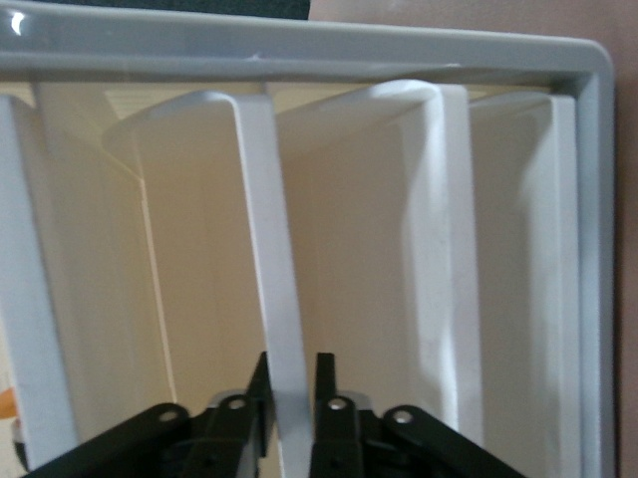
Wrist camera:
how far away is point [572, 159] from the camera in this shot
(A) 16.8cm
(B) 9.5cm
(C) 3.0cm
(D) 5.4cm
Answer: A
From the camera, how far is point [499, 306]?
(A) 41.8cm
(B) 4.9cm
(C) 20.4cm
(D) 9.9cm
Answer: C
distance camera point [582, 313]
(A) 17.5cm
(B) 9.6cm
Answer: A
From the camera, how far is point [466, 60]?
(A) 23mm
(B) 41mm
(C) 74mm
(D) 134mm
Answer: D
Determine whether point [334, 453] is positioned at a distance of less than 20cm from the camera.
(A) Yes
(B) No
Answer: A
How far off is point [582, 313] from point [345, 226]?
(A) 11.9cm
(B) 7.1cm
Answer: A
